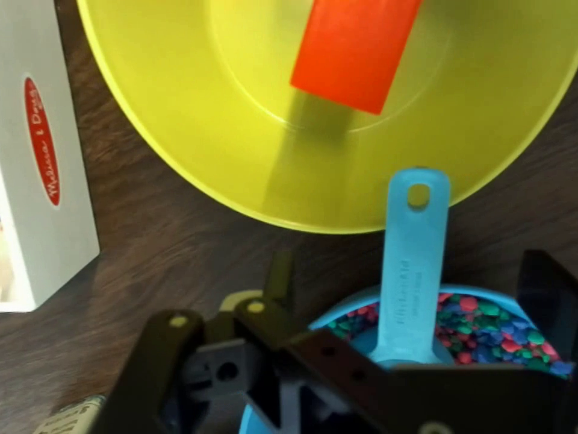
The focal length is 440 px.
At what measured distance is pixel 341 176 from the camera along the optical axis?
0.649 ft

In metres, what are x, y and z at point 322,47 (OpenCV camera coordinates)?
(0.010, -0.048, 0.126)

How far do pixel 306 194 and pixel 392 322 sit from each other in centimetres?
6.4

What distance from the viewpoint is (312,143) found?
0.704 ft

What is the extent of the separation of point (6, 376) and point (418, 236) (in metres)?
0.264

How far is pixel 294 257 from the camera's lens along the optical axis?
24.9cm

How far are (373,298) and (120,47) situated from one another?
0.440 feet

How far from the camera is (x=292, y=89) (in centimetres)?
21.5

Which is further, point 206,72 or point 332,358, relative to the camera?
point 206,72

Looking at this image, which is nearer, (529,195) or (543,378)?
(543,378)

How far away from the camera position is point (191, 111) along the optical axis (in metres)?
0.185

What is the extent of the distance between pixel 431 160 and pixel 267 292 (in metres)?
0.101

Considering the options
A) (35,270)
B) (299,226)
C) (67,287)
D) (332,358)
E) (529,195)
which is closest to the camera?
(332,358)

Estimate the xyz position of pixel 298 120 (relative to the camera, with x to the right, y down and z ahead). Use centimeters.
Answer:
(0.5, -4.8, 21.9)

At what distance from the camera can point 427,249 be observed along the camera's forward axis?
6.39 inches

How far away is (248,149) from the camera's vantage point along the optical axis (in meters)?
0.197

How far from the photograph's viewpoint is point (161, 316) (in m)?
0.114

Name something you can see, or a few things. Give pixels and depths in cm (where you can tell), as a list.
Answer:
- yellow bowl [187, 129]: 17.9 cm
- blue bowl [252, 422]
